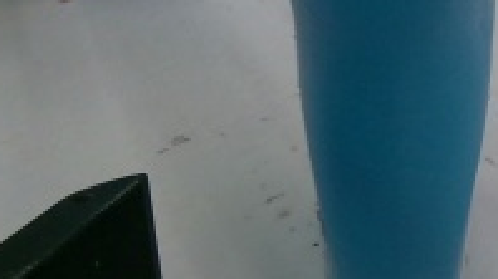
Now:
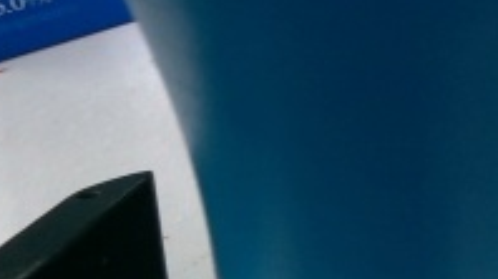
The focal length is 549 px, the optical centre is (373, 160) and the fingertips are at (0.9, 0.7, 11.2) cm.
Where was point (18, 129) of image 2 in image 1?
[96, 49]
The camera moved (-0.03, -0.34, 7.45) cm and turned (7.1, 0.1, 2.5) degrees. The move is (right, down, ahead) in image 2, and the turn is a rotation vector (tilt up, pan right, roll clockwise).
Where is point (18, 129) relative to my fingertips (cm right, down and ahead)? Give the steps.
In image 1: (96, 49)
Lens distortion: small
Corrected for the turn = (96, 49) rotated by (-7.1, -0.1, -2.5) degrees = (96, 130)
Shift in x = 96 - 18 = 78 px
Pixels from centre = 96 - 373 = -277 px
Depth = (focal length * move right - pixels from centre * move ahead) / shift = (549 * (-0.03) - (-277) * 7.45) / 78 = (-16.47 - (-2063.65)) / 78 = 2047.18 / 78 = 26.2 cm
Right of the camera ≈ -17.1 cm
Down from the camera ≈ -1.5 cm
From the fingertips = (right, down, depth) - fingertips = (-17.1, -1.5, 26.2) - (0.9, 0.7, 11.2) = (-18.0, -2.2, 15.0) cm
Between the fingers? no
